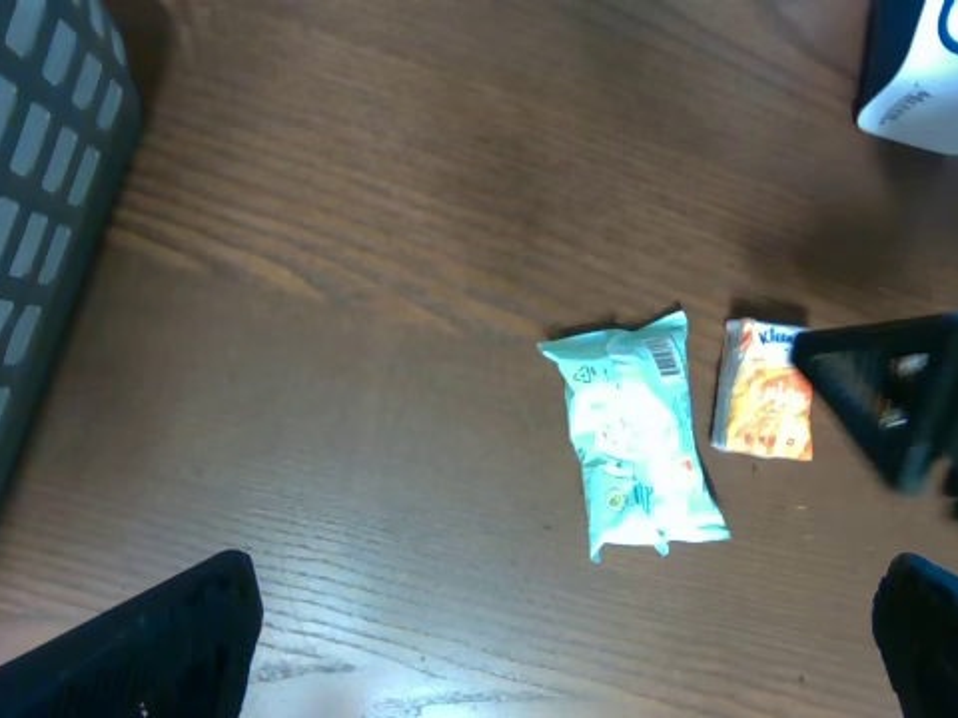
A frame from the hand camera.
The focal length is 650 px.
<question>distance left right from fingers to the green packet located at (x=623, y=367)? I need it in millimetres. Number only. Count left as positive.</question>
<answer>-31</answer>
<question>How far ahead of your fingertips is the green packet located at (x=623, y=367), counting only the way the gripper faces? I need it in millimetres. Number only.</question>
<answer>228</answer>
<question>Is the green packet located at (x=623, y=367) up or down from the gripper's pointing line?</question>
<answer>down</answer>
